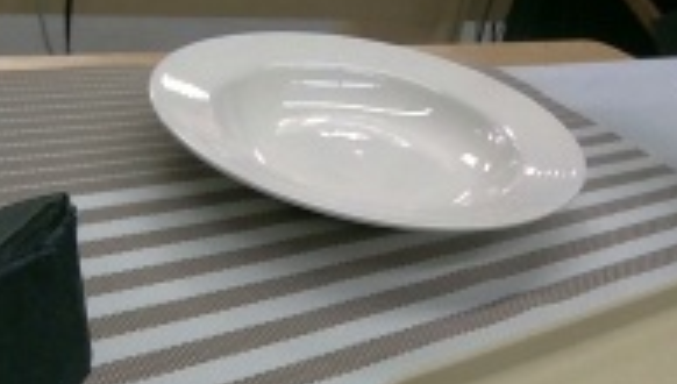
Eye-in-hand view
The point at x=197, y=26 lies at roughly 170 cm from the camera.
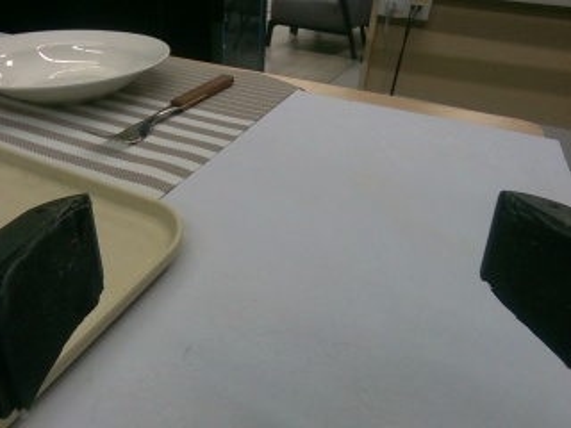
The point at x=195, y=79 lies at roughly 46 cm from the camera.
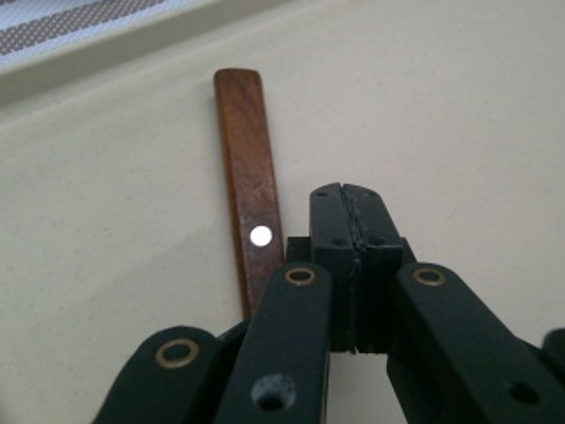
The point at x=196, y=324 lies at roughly 11 cm from the camera.
